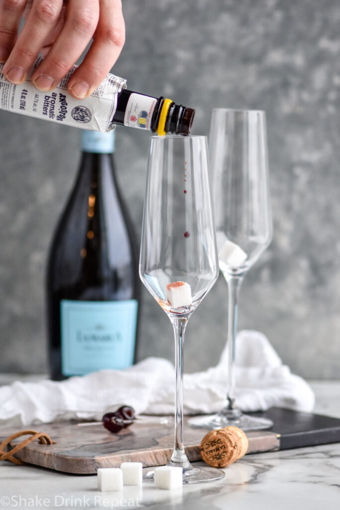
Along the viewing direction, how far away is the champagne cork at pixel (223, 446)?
74.4 cm

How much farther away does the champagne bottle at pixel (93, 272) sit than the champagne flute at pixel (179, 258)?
33.8 cm

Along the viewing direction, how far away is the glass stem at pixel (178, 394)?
70.7 cm

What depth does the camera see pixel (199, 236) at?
69.2 cm

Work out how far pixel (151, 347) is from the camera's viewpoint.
114.0 cm

